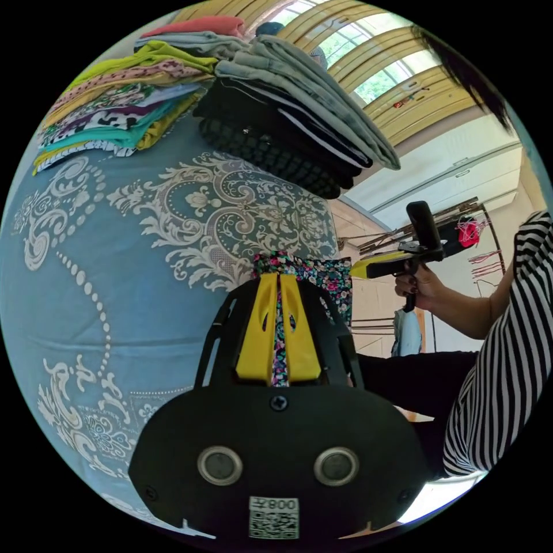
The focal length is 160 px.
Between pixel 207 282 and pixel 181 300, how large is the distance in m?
0.05

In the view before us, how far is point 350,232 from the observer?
192.1 centimetres

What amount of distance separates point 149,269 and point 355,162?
1.652ft

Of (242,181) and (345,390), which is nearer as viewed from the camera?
(345,390)

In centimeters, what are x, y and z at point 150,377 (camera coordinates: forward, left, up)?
(17.4, 19.8, -14.4)

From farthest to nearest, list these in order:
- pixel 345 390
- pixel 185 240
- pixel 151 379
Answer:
pixel 185 240 → pixel 151 379 → pixel 345 390

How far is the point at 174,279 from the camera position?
22.9 centimetres

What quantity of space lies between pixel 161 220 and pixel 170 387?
0.28 meters

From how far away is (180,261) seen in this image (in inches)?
9.41

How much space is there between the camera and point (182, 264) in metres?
0.24

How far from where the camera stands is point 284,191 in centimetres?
40.2

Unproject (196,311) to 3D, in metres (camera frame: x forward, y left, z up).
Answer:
(0.240, 0.135, -0.046)

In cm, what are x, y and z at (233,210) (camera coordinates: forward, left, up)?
(31.0, 9.8, 15.1)

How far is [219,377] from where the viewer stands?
59mm

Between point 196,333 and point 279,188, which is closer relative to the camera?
point 196,333

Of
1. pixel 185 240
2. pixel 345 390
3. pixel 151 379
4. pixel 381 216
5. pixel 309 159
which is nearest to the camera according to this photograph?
pixel 345 390

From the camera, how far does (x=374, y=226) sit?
2430mm

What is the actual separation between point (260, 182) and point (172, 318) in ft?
1.19

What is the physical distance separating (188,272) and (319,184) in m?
0.42

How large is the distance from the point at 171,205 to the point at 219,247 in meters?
0.13

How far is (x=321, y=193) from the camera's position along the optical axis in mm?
459

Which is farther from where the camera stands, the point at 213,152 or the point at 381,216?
the point at 381,216

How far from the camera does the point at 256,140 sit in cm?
29.2
